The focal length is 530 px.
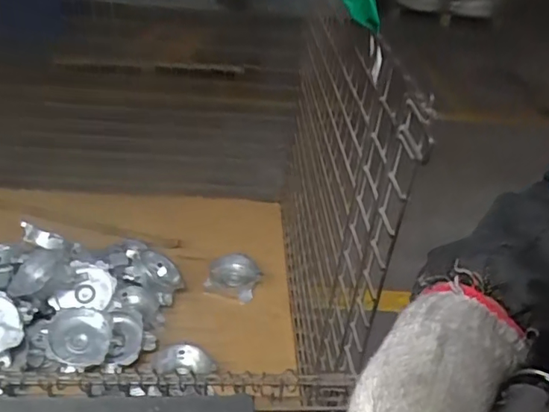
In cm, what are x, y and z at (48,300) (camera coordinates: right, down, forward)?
(-50.9, 21.2, 118.6)

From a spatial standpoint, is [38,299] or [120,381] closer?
[120,381]

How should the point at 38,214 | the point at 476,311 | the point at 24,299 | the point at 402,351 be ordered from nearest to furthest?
the point at 402,351 → the point at 476,311 → the point at 24,299 → the point at 38,214

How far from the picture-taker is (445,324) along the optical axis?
234mm

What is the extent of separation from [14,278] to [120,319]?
25.6 centimetres

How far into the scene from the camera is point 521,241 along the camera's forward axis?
32.8 cm

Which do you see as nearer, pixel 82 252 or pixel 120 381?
pixel 120 381

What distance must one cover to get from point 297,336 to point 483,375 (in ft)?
3.658

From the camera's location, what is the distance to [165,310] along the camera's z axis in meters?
1.296

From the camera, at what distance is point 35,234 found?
4.430 ft

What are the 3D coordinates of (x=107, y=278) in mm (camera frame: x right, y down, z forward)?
(-394, 171, 1243)

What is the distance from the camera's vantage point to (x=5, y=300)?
3.612ft

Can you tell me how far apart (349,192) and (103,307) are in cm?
71.2

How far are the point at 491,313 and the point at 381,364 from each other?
7.3 centimetres

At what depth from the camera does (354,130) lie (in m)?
0.801

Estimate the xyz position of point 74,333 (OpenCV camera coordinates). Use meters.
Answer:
(-0.424, 0.269, 1.117)

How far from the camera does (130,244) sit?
144.5cm

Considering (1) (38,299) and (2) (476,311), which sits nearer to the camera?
(2) (476,311)

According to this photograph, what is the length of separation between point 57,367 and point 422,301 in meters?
0.969

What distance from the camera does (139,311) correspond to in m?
1.222

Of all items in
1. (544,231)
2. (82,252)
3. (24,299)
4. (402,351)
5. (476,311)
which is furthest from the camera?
(82,252)

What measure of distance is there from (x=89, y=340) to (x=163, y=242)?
1.424 feet

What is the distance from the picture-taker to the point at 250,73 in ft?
4.870
